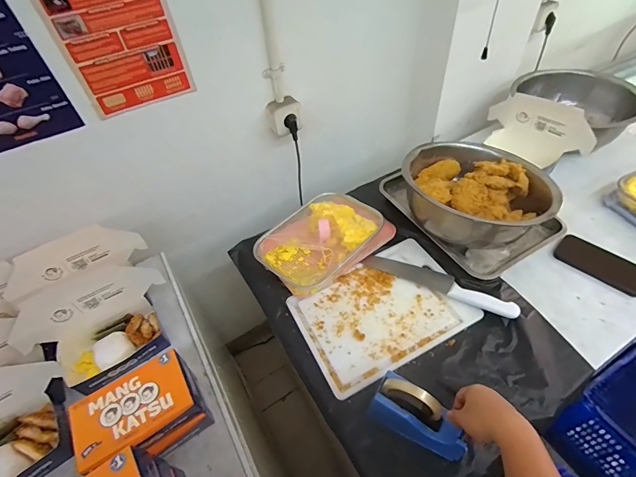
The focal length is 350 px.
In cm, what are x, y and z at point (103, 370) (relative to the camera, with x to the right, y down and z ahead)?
(-41.0, 25.2, 66.7)

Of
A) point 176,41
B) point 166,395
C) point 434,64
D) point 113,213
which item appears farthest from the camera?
point 434,64

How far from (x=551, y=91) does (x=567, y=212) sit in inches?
17.80

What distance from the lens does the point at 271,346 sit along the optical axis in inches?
63.08

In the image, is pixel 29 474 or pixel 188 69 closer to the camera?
pixel 29 474

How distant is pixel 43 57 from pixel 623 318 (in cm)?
119.6

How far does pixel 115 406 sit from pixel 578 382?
80.3 centimetres

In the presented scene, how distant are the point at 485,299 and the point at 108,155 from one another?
89.7cm

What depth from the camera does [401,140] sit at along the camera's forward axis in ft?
4.227

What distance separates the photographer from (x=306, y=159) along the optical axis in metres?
1.153

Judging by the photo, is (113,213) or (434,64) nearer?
(113,213)

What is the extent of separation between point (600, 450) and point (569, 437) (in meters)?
0.084

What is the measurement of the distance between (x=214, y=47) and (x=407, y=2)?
1.768 ft

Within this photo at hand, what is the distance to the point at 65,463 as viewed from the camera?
2.022ft

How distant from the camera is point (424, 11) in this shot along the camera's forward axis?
97.1 centimetres

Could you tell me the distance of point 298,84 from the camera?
921mm

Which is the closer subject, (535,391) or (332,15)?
(535,391)

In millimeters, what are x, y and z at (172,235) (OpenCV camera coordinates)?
(-448, -9, 1076)

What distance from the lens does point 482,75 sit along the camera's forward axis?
1.031 meters

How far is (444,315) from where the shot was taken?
0.724 meters

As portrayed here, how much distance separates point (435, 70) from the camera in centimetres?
112.5

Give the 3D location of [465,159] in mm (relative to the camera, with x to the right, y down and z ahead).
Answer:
(398, -214, 942)

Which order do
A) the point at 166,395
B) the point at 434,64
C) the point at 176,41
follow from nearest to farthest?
the point at 166,395 → the point at 176,41 → the point at 434,64
